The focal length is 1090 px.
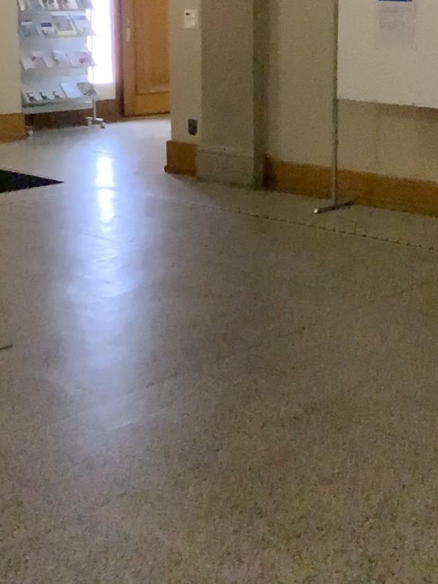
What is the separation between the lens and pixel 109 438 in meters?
3.66

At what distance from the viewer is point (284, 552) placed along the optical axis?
2.94 meters

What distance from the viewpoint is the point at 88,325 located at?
475 centimetres

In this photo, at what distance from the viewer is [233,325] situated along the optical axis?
473 cm

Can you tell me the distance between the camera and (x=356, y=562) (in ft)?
9.45

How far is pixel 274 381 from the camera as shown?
4114 mm

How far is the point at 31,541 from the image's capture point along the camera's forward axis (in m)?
3.03
